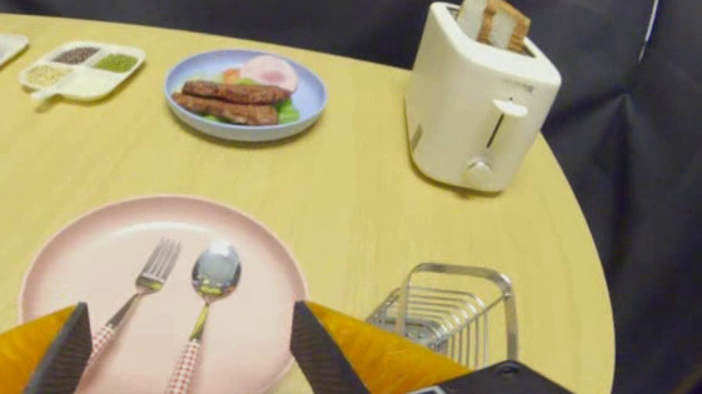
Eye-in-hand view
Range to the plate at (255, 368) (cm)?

23.7

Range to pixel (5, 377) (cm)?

6.7

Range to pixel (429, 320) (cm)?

31.1

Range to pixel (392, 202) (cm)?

41.4

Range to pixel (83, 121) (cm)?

37.3

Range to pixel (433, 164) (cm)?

44.0

